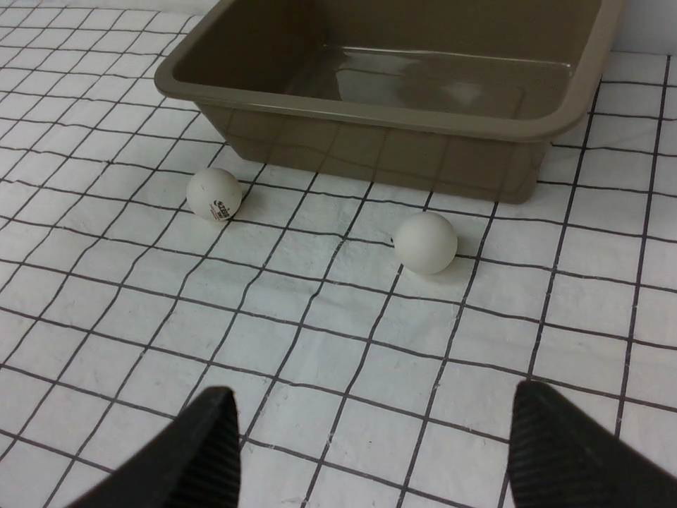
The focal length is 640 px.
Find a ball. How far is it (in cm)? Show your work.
Position in the image: (427, 235)
Edges: (404, 221), (448, 265)
Apparent span = √((448 - 404)² + (265 - 221)²) = 62 px
True span ≈ 3.9 cm
Distance from the camera = focal length × true span / apparent span = 640 × 3.9 / 62 = 40.3 cm
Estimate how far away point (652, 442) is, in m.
0.320
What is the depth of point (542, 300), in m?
0.387
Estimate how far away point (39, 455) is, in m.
0.387
